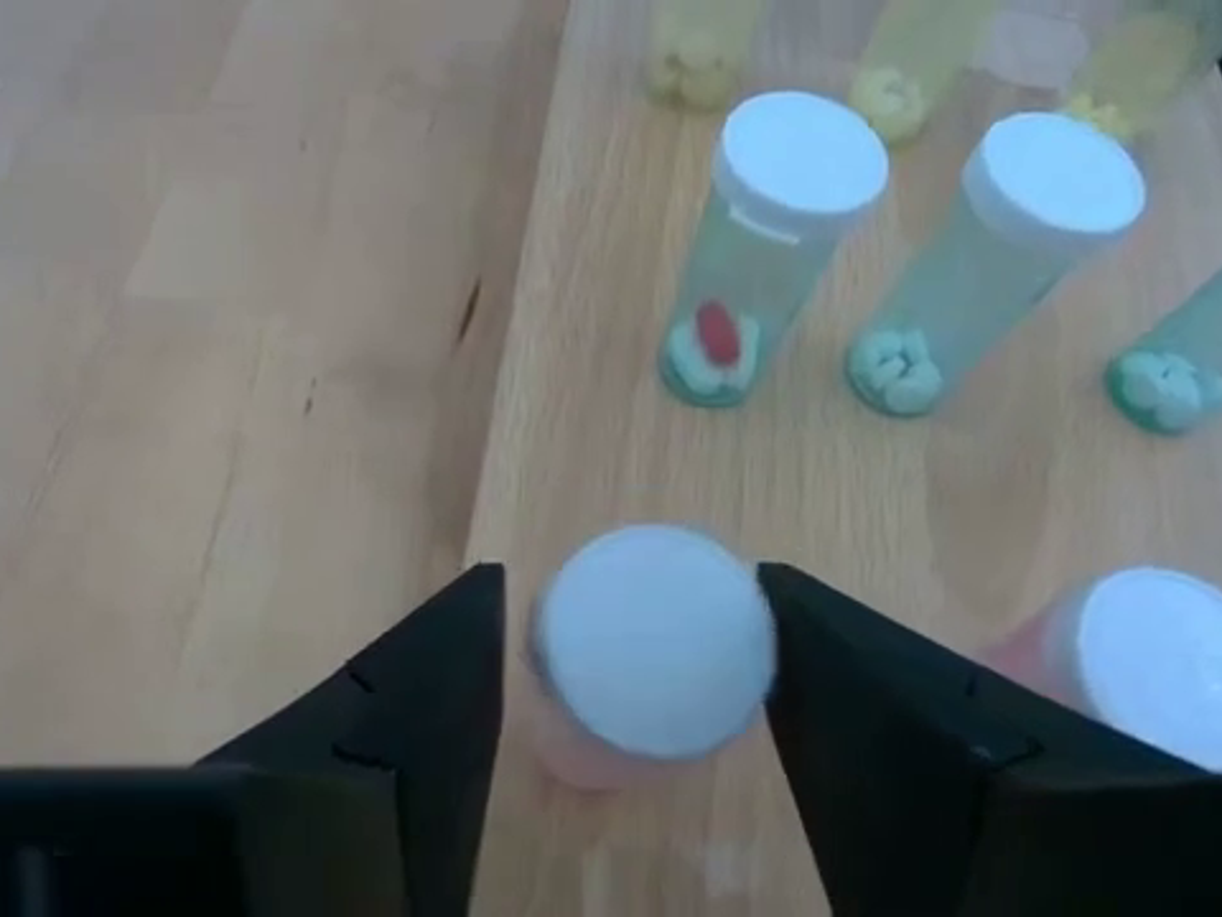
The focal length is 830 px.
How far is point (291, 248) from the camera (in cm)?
24.6
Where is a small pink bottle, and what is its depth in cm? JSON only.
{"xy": [653, 622], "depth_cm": 9.6}
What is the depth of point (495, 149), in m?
0.272
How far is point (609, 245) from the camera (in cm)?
19.7
